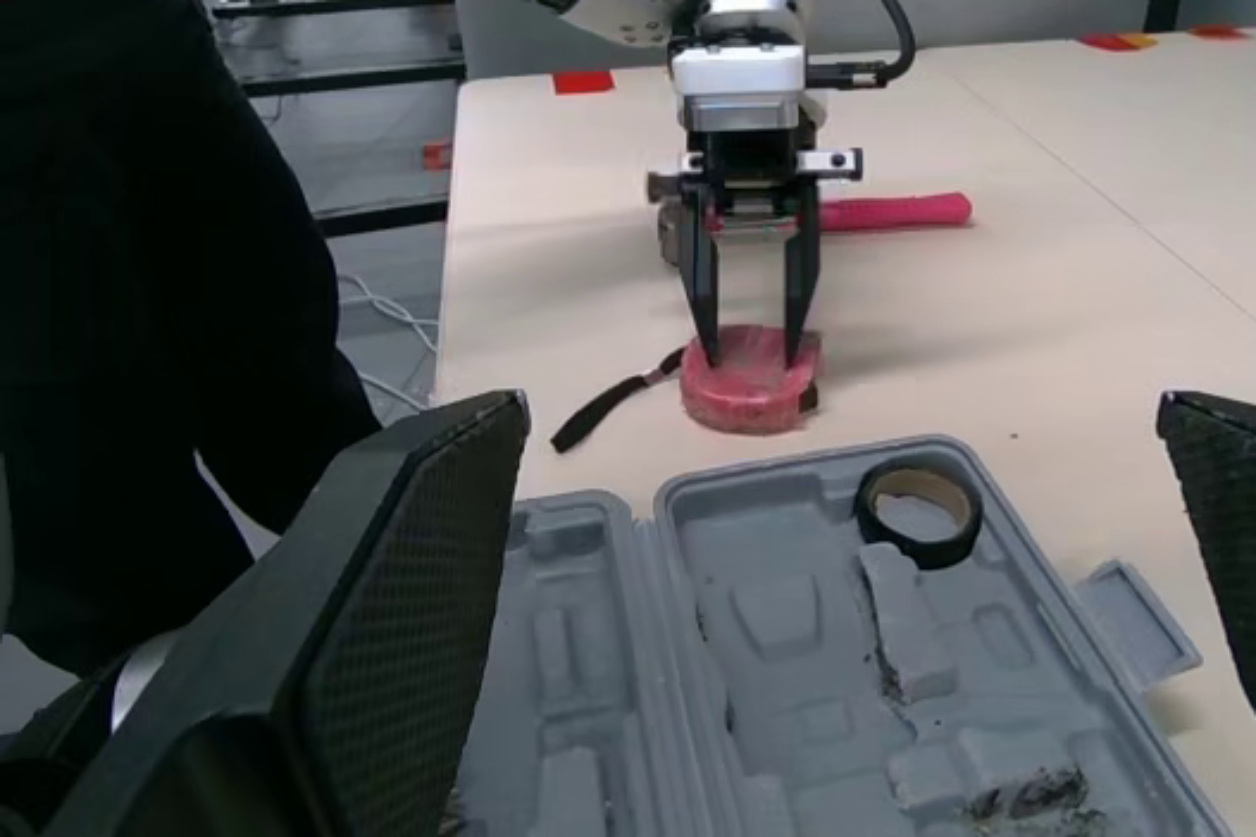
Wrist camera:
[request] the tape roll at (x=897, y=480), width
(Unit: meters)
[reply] Approx. 0.043 meters
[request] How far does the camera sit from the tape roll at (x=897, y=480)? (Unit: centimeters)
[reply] Approx. 32.9 centimeters
